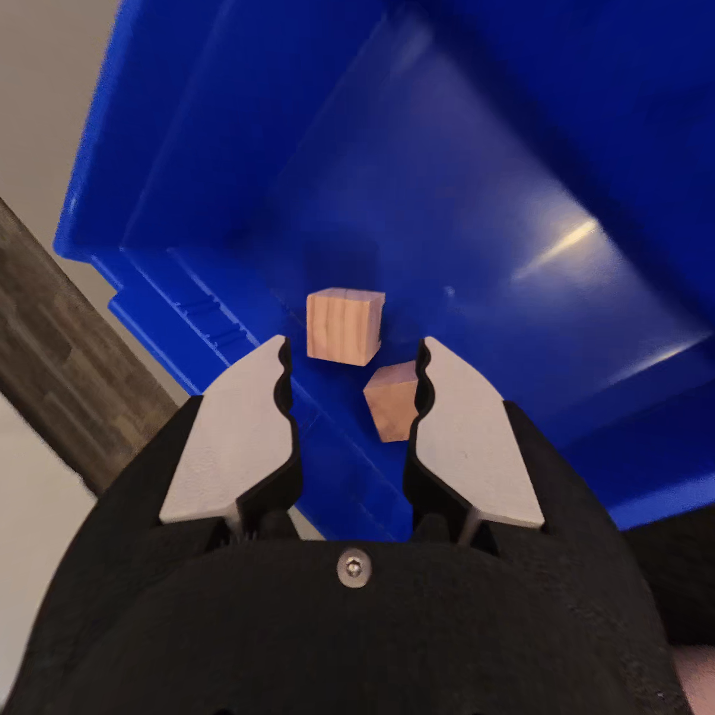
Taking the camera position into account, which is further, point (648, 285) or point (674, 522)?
point (674, 522)

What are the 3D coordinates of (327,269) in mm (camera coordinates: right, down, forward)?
(-21, -61, 207)

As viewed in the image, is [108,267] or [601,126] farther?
[108,267]

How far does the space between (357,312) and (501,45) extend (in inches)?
5.51

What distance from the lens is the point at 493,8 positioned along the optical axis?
0.420ft

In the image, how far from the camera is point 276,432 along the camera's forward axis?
79 millimetres

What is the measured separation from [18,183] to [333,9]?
0.321 metres

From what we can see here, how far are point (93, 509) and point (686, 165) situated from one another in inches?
8.12

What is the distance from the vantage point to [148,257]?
167mm

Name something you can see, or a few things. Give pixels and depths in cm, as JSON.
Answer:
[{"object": "blue bin", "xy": [503, 193], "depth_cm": 16.3}]

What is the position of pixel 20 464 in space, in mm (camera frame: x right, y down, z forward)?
(-1942, 619, 1727)

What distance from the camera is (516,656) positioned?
0.041m

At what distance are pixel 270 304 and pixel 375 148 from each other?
0.118m

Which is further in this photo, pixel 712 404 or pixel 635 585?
pixel 712 404

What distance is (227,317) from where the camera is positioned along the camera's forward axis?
18.3 centimetres

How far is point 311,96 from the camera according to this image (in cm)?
16.5

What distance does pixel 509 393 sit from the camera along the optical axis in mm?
195

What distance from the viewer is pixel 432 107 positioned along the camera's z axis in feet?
0.526
